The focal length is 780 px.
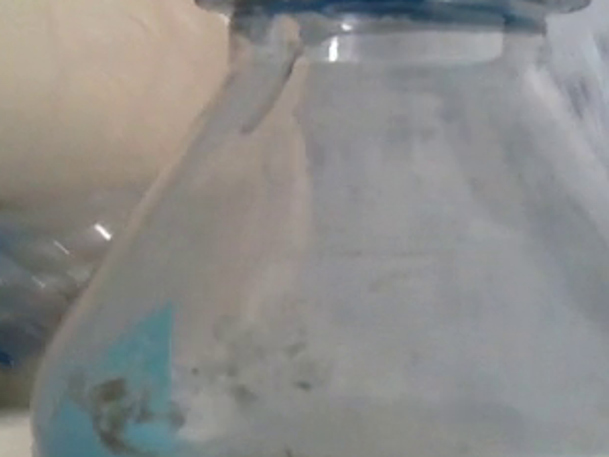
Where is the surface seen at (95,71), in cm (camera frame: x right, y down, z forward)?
(-10.6, -7.9, 41.0)

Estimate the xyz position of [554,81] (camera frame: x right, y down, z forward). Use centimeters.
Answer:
(14.5, -8.5, 44.9)

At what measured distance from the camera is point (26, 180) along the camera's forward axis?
0.463m

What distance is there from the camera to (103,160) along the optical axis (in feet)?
1.424

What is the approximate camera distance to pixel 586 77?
0.443m

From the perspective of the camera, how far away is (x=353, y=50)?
60mm

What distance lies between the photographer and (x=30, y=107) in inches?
17.01

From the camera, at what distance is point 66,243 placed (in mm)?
418

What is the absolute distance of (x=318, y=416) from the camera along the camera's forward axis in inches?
1.88

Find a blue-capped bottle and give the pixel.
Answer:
[385, 416]

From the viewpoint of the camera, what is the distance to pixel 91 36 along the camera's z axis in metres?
0.398
